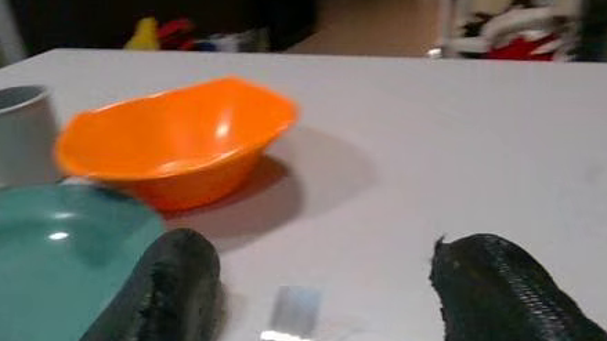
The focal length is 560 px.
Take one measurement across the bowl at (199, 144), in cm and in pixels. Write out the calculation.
Actual size: about 15.9 cm
Edges: (70, 175), (295, 122)
Size in pixels = sqrt((295 - 70)^2 + (175 - 122)^2) = 231 px
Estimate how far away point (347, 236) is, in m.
0.365
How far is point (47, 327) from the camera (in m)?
0.313
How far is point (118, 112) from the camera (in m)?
0.475
